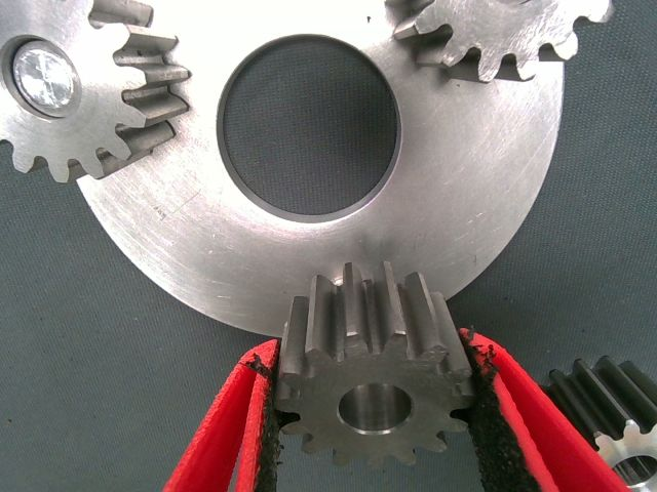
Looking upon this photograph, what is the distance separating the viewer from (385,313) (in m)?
0.079

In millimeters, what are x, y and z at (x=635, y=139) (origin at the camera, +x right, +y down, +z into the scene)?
(91, -30, 117)

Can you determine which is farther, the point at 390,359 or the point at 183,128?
the point at 183,128

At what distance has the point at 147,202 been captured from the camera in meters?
0.115

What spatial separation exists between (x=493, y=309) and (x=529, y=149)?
2.34 inches

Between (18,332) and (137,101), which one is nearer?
(137,101)

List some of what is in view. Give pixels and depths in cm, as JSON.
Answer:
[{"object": "smaller gear", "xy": [370, 375], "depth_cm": 7.7}]

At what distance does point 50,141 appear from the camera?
0.082 m

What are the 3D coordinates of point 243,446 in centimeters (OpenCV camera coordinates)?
(-1.5, 3.4, 6.4)

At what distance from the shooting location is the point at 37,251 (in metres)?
0.131

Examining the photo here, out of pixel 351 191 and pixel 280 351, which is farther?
pixel 351 191

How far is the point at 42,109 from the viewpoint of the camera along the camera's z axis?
8.2 centimetres

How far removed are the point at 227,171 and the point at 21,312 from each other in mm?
98

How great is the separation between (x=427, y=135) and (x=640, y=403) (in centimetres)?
11.9

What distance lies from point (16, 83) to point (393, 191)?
9.1 centimetres

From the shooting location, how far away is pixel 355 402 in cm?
8.8

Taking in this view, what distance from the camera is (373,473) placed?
0.587 ft

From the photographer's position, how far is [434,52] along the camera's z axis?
0.268ft
